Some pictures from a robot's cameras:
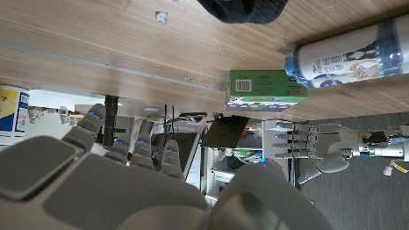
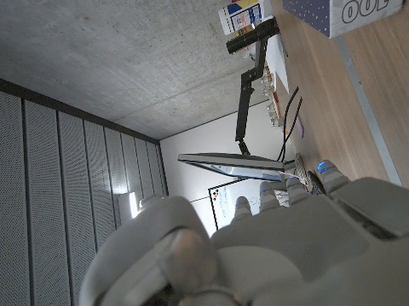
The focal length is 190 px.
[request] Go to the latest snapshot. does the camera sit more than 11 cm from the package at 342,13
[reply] yes
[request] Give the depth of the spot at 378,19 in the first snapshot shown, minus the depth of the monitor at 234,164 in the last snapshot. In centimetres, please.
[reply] -32.0 cm
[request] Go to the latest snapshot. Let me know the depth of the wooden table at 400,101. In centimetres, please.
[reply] approximately 14.9 cm
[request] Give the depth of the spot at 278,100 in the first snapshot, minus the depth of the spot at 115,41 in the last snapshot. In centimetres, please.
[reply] -82.4 cm
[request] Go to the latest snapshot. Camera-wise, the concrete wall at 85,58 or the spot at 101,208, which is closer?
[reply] the concrete wall at 85,58
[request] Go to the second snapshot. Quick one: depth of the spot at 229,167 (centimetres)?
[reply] approximately 62.0 cm
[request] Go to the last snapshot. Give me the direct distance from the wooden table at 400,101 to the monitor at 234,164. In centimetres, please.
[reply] approximately 46.0 cm
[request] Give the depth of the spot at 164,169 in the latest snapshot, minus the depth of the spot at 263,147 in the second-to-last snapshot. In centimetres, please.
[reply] 46.2 cm
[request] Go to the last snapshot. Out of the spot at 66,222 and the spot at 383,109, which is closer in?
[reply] the spot at 383,109
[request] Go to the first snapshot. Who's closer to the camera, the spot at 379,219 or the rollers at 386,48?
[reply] the rollers at 386,48
